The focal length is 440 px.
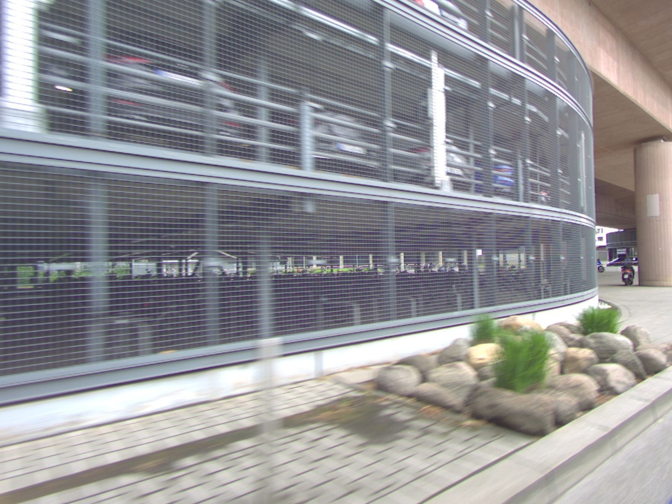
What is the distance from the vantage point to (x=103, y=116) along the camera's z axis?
3905 mm

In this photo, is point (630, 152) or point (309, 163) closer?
point (309, 163)

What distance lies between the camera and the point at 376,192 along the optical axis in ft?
18.7

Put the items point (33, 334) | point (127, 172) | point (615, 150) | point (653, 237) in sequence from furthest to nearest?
1. point (615, 150)
2. point (653, 237)
3. point (33, 334)
4. point (127, 172)

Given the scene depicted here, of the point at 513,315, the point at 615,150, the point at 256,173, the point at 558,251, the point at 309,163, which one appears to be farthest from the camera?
the point at 615,150

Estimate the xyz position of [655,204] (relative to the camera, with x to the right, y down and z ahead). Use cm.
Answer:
(1676, -238, 2214)

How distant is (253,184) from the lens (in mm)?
4663

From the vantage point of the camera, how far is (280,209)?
5.78 meters

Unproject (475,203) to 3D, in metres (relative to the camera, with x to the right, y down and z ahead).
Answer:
(2.26, -0.76, 7.01)

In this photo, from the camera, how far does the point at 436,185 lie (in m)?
6.57

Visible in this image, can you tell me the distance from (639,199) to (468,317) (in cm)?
2212

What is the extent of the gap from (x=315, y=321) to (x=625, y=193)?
6442cm

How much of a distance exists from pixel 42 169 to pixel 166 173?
937 millimetres

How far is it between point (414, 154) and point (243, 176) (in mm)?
3057

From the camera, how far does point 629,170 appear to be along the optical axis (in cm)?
3116

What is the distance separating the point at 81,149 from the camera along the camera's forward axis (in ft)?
12.2

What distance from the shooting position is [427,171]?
6.77 meters

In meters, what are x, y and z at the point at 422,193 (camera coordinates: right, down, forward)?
(1.25, -0.81, 6.27)

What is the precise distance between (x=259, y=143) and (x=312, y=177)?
715 mm

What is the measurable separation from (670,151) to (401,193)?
76.1ft

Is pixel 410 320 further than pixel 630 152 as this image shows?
No

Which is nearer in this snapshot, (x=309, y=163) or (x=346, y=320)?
(x=309, y=163)

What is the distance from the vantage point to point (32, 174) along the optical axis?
398 centimetres
